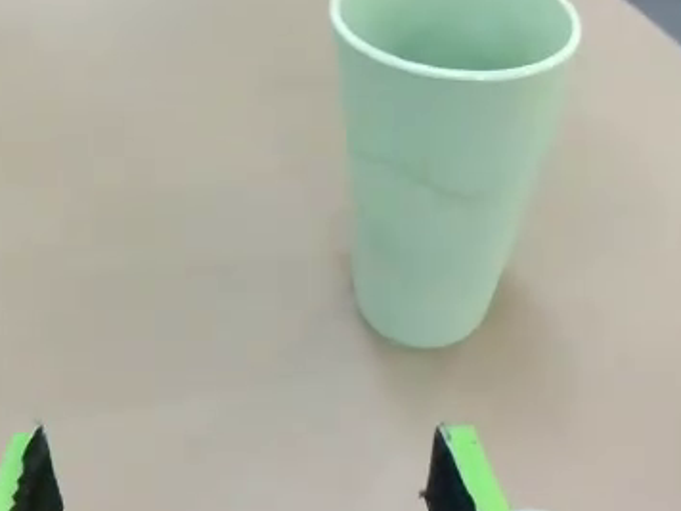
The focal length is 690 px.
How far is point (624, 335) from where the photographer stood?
1.072 ft

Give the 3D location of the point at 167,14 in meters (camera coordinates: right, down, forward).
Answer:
(-0.140, -0.201, 0.539)

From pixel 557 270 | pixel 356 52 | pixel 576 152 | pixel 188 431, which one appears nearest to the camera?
pixel 356 52

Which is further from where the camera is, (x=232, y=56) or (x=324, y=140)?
(x=232, y=56)

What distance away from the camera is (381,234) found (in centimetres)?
27.4

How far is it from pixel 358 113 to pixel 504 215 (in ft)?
0.228

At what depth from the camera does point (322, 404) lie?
30.3 centimetres

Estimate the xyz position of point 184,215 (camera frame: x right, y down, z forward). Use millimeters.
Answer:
(-87, -23, 382)

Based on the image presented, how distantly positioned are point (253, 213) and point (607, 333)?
0.199 meters

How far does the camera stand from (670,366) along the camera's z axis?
1.032ft

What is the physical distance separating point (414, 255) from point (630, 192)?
19.5 cm

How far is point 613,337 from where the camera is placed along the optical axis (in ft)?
1.072

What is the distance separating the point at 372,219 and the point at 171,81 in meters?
0.263

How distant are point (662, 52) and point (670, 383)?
31.1cm

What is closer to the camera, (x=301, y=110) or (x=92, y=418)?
(x=92, y=418)

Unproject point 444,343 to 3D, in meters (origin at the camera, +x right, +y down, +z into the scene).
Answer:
(0.049, 0.041, 0.322)

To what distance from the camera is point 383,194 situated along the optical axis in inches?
10.00

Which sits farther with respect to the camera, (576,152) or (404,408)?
(576,152)

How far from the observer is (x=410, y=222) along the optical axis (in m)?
0.259

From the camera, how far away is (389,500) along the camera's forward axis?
274 millimetres

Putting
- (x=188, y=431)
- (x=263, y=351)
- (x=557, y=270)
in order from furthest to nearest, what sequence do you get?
(x=557, y=270), (x=263, y=351), (x=188, y=431)

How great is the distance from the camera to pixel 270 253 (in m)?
0.363

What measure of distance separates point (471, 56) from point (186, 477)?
8.34 inches
